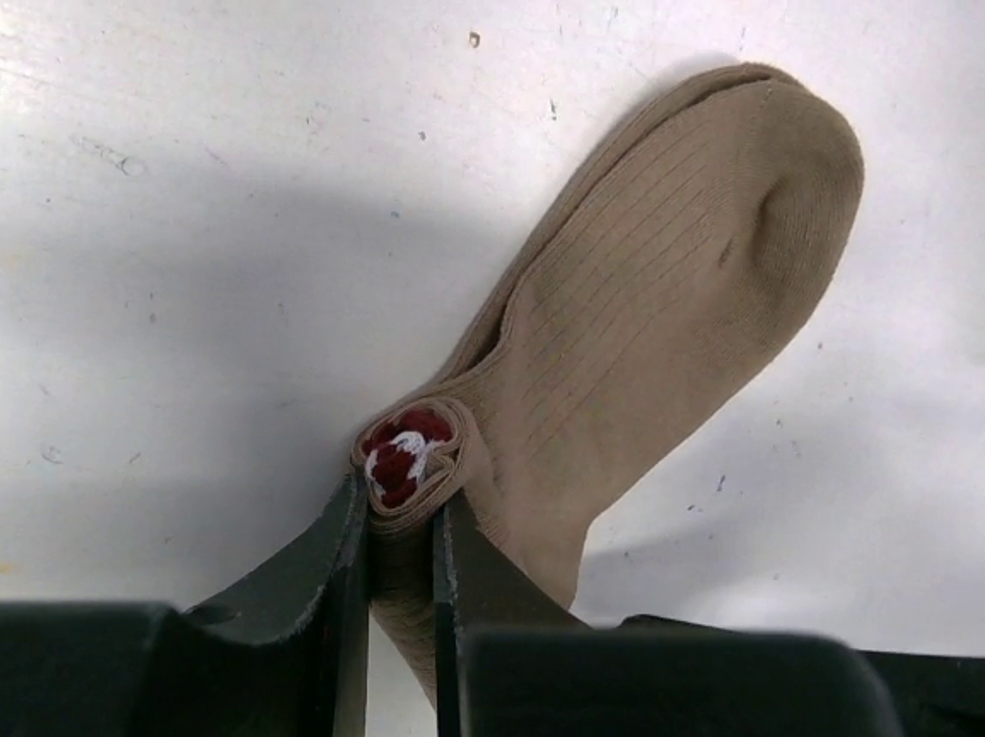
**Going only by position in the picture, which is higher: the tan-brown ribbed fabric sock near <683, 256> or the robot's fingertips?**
the tan-brown ribbed fabric sock near <683, 256>

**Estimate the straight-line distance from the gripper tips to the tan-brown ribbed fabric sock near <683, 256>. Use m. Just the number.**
0.098

